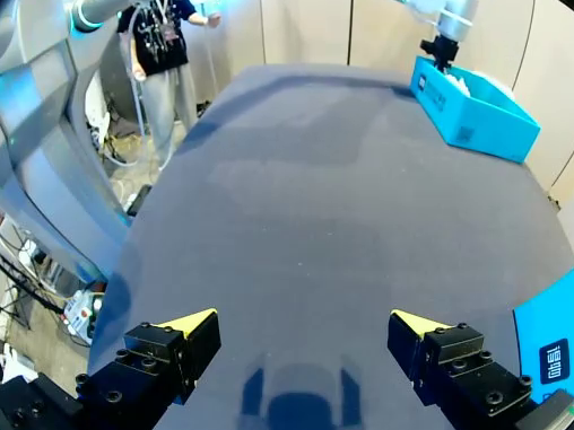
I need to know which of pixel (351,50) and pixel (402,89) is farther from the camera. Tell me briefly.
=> pixel (351,50)
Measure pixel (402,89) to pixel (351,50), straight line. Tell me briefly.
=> It's about 109.8cm.
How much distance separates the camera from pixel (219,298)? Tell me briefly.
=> Close to 28.2cm.
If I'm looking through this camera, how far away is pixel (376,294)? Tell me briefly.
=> 26.9cm.
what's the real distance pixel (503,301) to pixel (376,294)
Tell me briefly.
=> About 21.8cm.
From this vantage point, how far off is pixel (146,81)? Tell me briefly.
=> Depth: 109.3cm.
